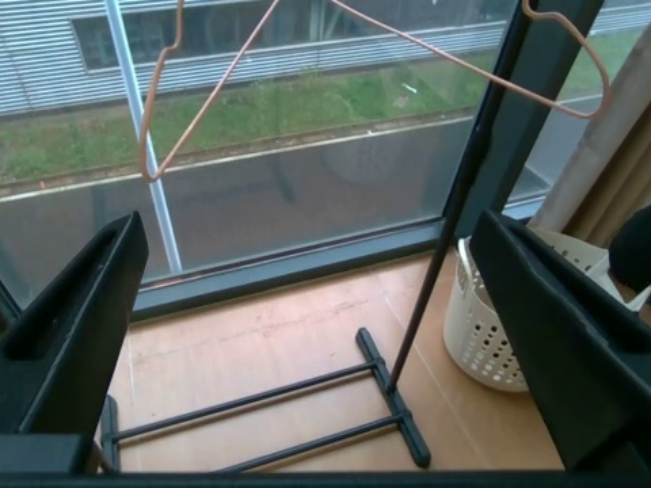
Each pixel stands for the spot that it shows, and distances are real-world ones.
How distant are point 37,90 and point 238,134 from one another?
1.460ft

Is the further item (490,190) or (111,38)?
(490,190)

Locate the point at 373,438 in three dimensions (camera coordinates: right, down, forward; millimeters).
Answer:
(93, 382, 875)

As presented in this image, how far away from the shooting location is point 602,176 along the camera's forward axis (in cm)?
132.1

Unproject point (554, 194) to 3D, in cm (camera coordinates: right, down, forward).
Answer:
(61.5, -13.4, 126.0)

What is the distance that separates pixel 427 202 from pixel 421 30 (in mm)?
588

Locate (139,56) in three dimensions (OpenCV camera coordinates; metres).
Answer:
(-0.383, -0.388, 0.874)

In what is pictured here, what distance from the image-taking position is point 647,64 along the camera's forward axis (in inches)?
45.53

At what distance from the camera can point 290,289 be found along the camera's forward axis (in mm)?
1262

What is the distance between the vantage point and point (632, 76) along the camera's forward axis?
1.188 m

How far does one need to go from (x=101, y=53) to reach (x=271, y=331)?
743 millimetres

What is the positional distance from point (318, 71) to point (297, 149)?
0.214 metres

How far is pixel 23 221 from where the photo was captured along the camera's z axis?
0.984 meters

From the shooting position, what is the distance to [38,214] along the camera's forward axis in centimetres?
99.2

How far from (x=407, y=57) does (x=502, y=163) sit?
421 mm

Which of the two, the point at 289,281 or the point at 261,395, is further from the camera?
the point at 289,281

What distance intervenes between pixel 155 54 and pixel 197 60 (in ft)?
0.294

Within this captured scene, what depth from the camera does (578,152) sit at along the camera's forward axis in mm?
1183

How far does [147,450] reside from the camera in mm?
834

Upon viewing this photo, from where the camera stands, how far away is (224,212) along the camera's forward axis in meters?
1.217

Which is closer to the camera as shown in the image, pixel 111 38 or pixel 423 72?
pixel 111 38
